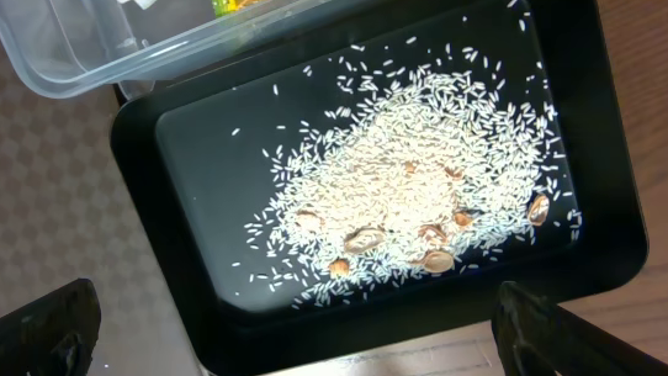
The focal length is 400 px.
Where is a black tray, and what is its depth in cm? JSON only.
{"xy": [254, 338], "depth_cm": 28.6}
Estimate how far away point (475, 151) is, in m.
0.252
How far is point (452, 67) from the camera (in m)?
0.245
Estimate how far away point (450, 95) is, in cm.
24.8
